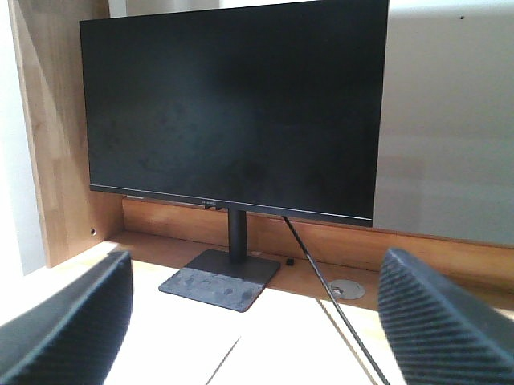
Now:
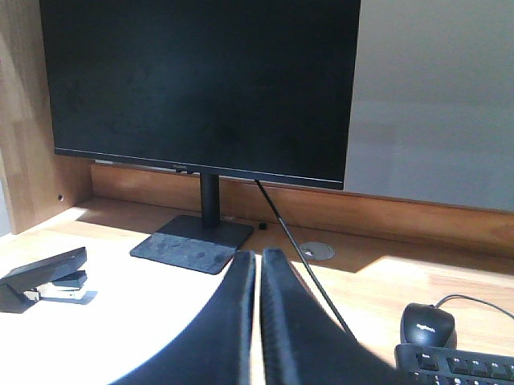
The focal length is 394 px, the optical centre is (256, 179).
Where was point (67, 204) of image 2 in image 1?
[99, 239]
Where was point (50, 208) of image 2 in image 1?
[83, 242]
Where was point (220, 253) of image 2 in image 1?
[248, 289]
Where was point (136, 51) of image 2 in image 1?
[169, 93]
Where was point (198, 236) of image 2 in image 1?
[226, 271]
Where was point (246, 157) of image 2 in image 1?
[273, 193]
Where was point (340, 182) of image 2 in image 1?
[370, 219]
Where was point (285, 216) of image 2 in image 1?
[312, 253]
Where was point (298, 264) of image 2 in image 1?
[327, 303]
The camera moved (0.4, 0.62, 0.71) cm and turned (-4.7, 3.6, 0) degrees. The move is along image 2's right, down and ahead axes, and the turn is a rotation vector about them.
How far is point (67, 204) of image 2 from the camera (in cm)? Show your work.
Same point in image 1: (99, 239)
Lens distortion: small
Corrected for the turn = (99, 239) rotated by (4.7, -3.6, 0) degrees = (71, 207)
Parallax in x = 71 - 67 = 4 px, too small to triangulate
Depth by eye ≈ 89.3 cm
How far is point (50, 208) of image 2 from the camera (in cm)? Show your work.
Same point in image 1: (83, 242)
Lens distortion: small
Corrected for the turn = (83, 242) rotated by (4.7, -3.6, 0) degrees = (54, 211)
Parallax in x = 54 - 50 = 4 px, too small to triangulate
Depth by eye ≈ 84.9 cm
